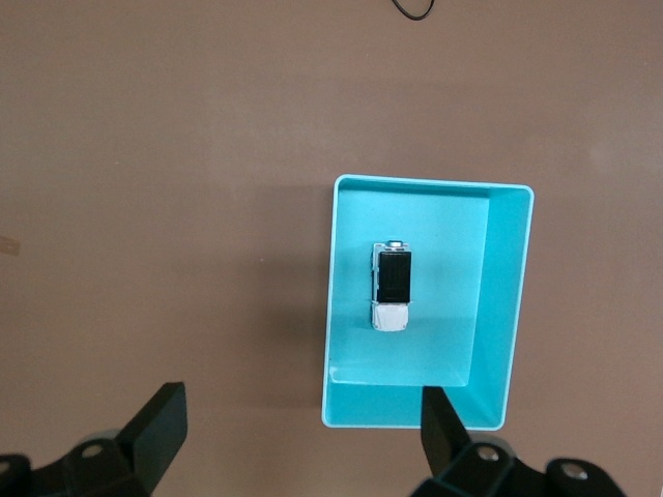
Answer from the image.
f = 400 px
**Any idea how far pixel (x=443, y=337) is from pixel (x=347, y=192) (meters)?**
0.263 m

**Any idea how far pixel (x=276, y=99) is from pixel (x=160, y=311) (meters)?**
0.342 m

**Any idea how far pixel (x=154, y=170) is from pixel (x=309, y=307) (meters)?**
0.288 m

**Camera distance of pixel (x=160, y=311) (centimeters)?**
57.8 cm

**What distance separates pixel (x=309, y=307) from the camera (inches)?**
23.2 in

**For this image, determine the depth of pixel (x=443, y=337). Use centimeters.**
60.8 cm

